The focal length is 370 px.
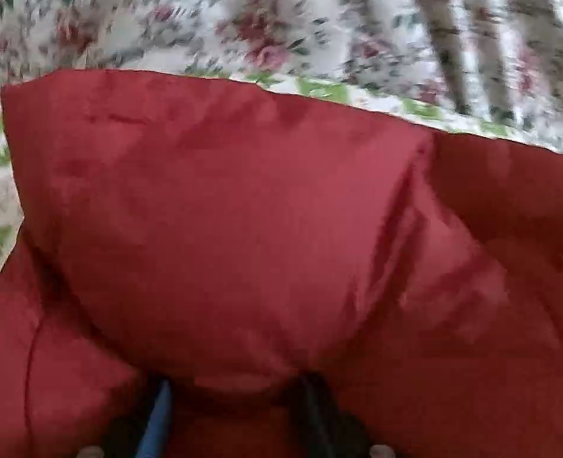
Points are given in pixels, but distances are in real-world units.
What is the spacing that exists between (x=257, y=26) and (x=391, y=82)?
10.7cm

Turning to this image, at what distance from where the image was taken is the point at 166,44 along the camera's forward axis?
224mm

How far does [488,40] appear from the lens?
0.23 meters

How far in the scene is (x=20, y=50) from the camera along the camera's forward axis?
0.668 feet

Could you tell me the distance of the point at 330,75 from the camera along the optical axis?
0.25 metres

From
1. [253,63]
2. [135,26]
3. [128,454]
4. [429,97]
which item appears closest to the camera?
[128,454]

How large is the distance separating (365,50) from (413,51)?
0.126ft

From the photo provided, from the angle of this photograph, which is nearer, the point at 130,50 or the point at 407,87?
the point at 130,50

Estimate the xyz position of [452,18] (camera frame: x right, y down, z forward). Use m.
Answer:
(0.132, -0.163, 0.222)

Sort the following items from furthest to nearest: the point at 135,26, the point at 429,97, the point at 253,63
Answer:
the point at 429,97 > the point at 253,63 > the point at 135,26

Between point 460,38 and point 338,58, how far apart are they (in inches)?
4.02

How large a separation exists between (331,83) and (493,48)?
149 mm

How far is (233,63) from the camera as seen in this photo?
240mm

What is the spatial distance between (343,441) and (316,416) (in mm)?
14

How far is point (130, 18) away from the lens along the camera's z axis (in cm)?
20.2

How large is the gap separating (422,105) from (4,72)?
331 millimetres

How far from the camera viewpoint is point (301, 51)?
0.24 metres

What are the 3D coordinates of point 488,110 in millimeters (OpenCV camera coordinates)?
(189, -114, 284)

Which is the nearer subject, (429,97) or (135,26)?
(135,26)

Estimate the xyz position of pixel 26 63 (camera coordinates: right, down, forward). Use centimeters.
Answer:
(-18.8, -14.0, 21.3)

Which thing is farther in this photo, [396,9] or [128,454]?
[396,9]

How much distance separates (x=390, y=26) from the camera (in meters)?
0.23

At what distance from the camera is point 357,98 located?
0.820 feet
